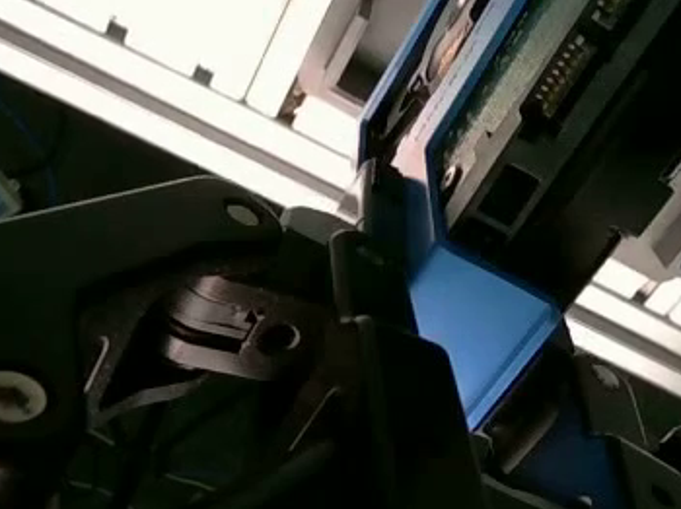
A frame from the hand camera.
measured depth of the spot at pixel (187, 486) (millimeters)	1553
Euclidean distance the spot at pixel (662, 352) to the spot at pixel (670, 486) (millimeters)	334
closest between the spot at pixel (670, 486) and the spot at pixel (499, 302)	spot at pixel (670, 486)
